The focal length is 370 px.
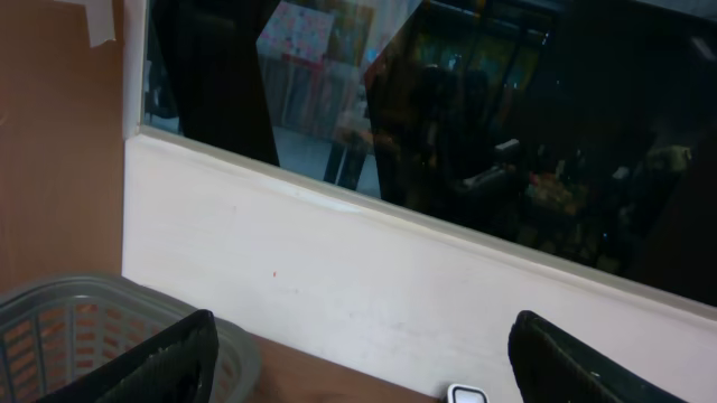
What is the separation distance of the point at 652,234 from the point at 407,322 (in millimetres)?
474

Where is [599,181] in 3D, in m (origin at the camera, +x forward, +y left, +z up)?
(0.627, -0.415, 0.036)

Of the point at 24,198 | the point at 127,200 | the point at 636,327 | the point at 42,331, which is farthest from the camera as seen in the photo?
the point at 127,200

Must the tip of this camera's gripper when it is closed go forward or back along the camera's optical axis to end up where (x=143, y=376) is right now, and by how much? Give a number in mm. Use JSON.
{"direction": "back", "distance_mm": 30}

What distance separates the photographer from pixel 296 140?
68.7 centimetres

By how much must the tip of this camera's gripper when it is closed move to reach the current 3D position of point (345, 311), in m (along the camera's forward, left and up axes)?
(0.656, 0.030, -0.192)

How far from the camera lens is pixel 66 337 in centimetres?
47.2

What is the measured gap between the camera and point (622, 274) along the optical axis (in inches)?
26.47

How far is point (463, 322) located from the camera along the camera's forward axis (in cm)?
71.0

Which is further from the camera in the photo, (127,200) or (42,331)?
(127,200)

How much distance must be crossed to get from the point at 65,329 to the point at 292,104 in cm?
47.5

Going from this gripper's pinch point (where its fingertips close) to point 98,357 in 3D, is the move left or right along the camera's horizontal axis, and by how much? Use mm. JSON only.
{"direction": "left", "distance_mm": 362}

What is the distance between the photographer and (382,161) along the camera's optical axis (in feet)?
2.217

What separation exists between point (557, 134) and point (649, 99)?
14.2cm

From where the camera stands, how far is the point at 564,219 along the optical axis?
0.658 meters

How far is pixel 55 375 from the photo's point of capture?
1.571 feet

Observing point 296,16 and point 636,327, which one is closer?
point 296,16

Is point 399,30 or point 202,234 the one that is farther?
point 202,234

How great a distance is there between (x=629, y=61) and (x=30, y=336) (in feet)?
2.996

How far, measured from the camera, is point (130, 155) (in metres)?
0.704

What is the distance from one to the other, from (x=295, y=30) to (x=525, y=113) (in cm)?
41.8

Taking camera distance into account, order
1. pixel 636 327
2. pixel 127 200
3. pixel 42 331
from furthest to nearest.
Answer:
1. pixel 127 200
2. pixel 636 327
3. pixel 42 331

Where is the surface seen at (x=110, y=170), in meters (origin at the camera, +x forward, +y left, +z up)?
(0.680, 0.472, 0.060)

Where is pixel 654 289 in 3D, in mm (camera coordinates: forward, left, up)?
(669, -547, -162)

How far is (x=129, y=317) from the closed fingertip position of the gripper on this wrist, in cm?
49.9

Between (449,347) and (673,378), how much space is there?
1.359 ft

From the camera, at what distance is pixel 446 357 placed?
29.27 inches
